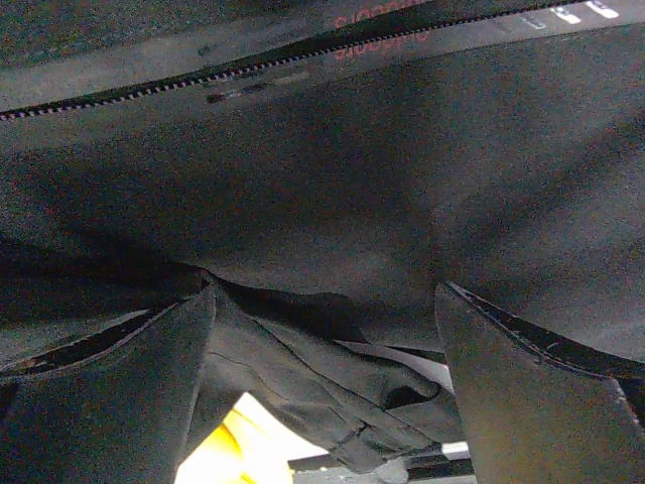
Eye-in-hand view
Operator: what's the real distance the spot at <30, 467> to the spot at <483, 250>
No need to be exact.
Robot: about 13 centimeters
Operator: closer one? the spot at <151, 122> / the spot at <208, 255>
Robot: the spot at <151, 122>
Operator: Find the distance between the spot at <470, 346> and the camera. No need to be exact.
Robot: about 11 centimeters
